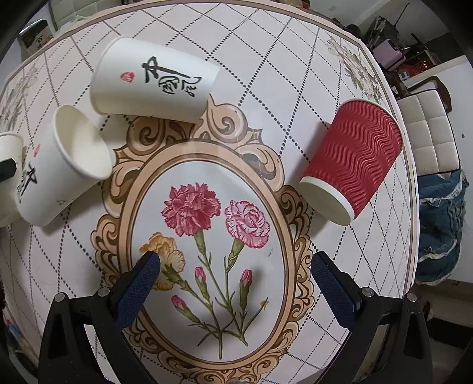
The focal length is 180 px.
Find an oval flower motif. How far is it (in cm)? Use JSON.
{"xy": [247, 224], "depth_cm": 16.2}
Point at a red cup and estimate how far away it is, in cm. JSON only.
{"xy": [360, 147], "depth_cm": 11.9}
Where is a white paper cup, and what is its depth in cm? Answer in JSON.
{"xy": [138, 78], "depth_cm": 8.6}
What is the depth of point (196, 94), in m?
0.106
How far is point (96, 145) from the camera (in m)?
0.120
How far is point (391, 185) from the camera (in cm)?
22.6
